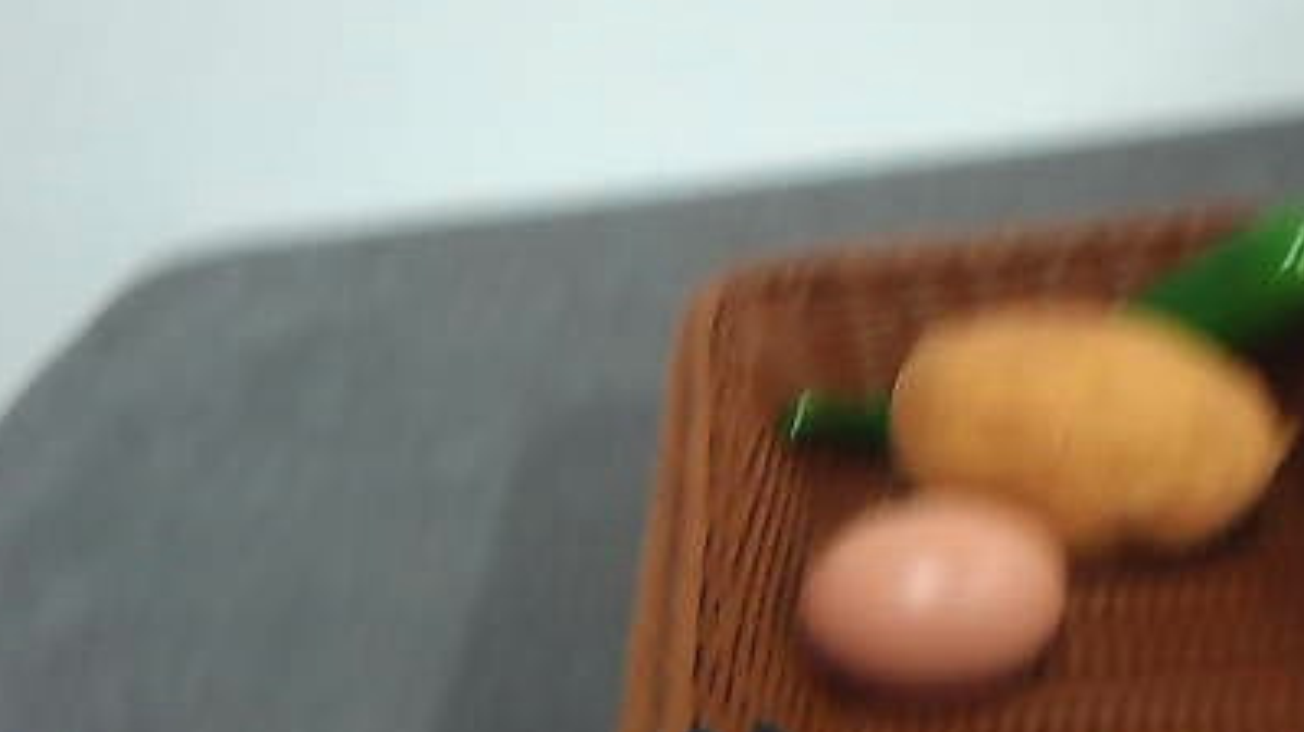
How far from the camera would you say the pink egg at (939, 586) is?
roughly 31.8 cm
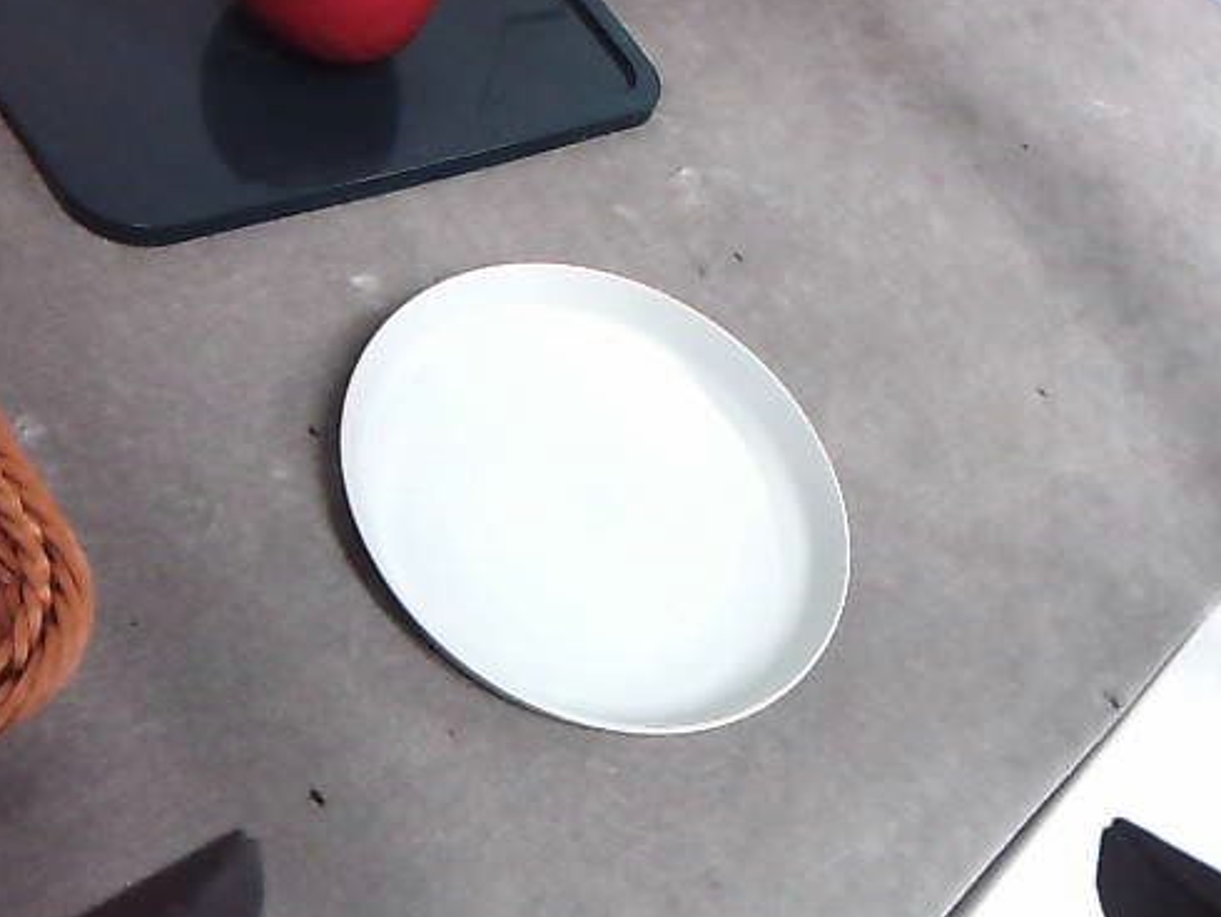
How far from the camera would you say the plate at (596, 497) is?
roughly 40.4 cm
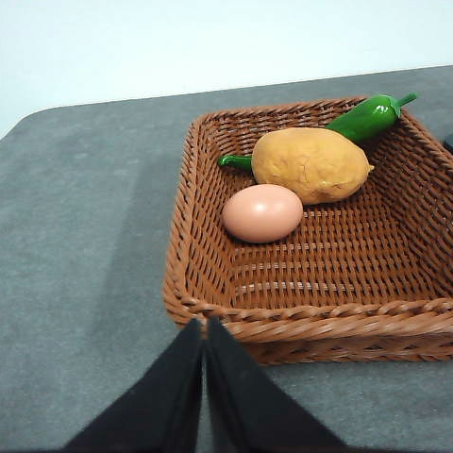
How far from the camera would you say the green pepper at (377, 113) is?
roughly 36.6 cm
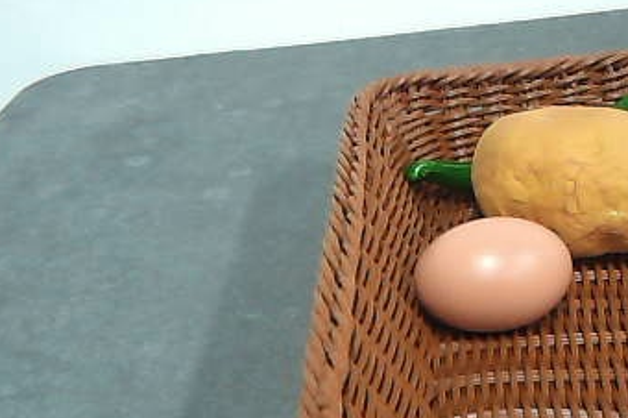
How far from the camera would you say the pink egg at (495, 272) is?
roughly 30.4 cm
